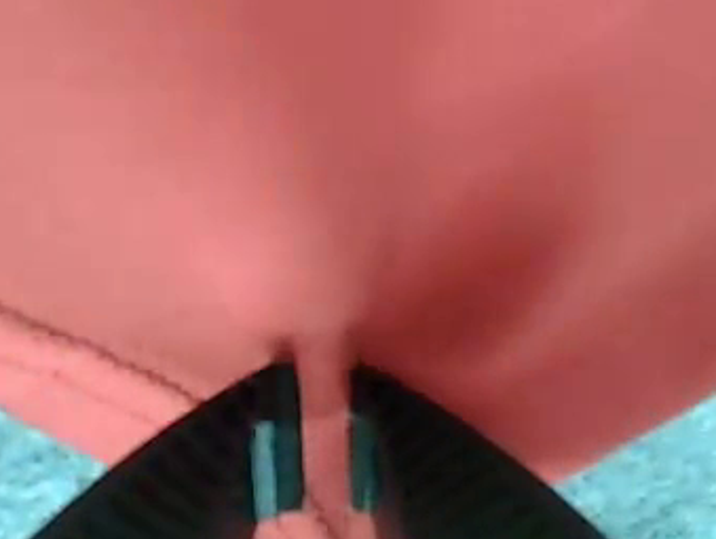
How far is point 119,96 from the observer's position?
0.098m

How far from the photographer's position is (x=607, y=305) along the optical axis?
134 mm

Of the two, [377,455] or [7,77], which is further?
[377,455]

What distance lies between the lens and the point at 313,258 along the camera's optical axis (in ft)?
0.390

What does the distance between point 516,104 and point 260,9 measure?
32 millimetres

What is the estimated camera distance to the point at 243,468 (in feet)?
0.366

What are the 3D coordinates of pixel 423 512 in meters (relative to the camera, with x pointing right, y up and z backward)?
(0.007, -0.026, -0.102)

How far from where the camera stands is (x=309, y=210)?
0.113m

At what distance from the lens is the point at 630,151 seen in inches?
4.54

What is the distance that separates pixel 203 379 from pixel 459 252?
0.130 feet

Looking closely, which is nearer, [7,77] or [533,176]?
[7,77]

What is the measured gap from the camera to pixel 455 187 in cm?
11.5

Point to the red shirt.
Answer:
(317, 43)

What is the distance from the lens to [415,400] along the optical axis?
0.123 m

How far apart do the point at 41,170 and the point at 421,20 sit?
0.144 feet

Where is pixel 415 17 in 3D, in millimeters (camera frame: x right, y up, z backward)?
(6, 26, -99)

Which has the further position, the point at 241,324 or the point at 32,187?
the point at 241,324

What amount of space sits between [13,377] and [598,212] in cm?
7.7
